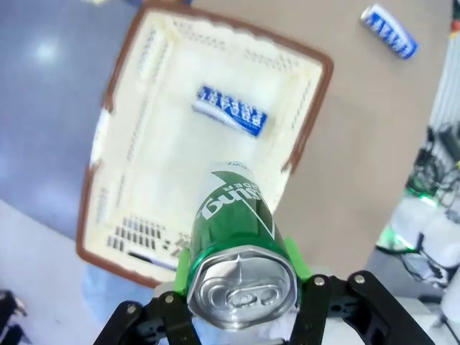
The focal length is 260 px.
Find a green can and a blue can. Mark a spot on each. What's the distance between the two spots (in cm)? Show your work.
Green can: at (238, 238), depth: about 11.0 cm
Blue can: at (231, 111), depth: about 43.6 cm
Gap in the image plane: about 15.3 cm
Depth gap = 43.6 - 11.0 = 32.6 cm
Distance = sqrt(gap in the image plane^2 + depth gap^2) = sqrt(15.3^2 + 32.6^2) = 36.0 cm
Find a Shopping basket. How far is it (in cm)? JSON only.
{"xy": [116, 94], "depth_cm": 29.0}
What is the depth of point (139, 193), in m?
0.522
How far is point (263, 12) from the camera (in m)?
0.429
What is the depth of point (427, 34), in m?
0.429
